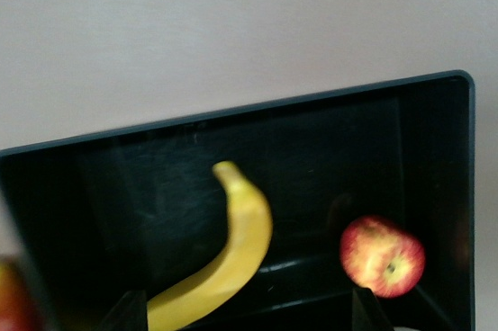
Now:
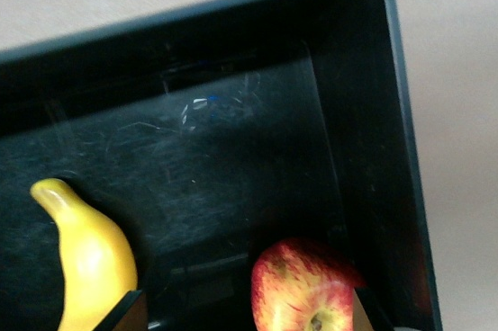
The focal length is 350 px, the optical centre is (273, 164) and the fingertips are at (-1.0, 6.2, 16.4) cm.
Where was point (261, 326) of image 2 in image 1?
[353, 268]
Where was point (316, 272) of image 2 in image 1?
[394, 235]
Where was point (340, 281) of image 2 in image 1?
[409, 241]
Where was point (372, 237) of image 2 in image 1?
[428, 217]
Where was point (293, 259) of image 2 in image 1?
[377, 227]
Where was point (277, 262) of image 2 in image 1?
[367, 228]
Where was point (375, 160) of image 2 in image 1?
[443, 169]
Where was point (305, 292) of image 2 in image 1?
[388, 247]
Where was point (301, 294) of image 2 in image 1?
[386, 247]
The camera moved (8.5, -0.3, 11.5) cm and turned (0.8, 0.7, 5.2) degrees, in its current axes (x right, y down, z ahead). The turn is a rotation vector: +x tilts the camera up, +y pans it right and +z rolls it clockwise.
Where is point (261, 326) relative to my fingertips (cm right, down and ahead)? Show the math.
Same point in image 1: (353, 268)
Lens distortion: small
Without the rotation = (353, 268) rotated by (-0.8, -0.7, -5.2) degrees = (358, 266)
Parallax in x = 358 - 261 = 97 px
Pixels from centre = 358 - 273 = 85 px
Depth = (focal length * move right - pixels from centre * move ahead) / parallax = (350 * 8.5 - 85 * 11.5) / 97 = (2975 - 977.5) / 97 = 1997.5 / 97 = 20.6 cm
Right of the camera = (x - centre x) * depth / focal length = (261 - 273) * 20.6 / 350 = -0.7 cm
Down from the camera = (y - centre y) * depth / focal length = (326 - 164) * 20.6 / 350 = 9.5 cm
Offset = (right, down, depth) - fingertips = (-0.7, 9.5, 20.6) - (-1.0, 6.2, 16.4) = (0.3, 3.3, 4.2) cm
Between the fingers? no
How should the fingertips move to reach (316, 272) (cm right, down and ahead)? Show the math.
Same point in image 1: (394, 235)
Lens distortion: small
Without the rotation = (394, 235) rotated by (-0.8, -0.7, -5.2) degrees = (396, 229)
Parallax in x = 396 - 316 = 80 px
Pixels from centre = 396 - 273 = 123 px
Depth = (focal length * move right - pixels from centre * move ahead) / parallax = (350 * 8.5 - 123 * 11.5) / 80 = (2975 - 1414.5) / 80 = 1560.5 / 80 = 19.5 cm
Right of the camera = (x - centre x) * depth / focal length = (316 - 273) * 19.5 / 350 = 2.4 cm
Down from the camera = (y - centre y) * depth / focal length = (272 - 164) * 19.5 / 350 = 6.0 cm
Offset = (right, down, depth) - fingertips = (2.4, 6.0, 19.5) - (-1.0, 6.2, 16.4) = (3.4, -0.2, 3.1) cm
Between the fingers? no
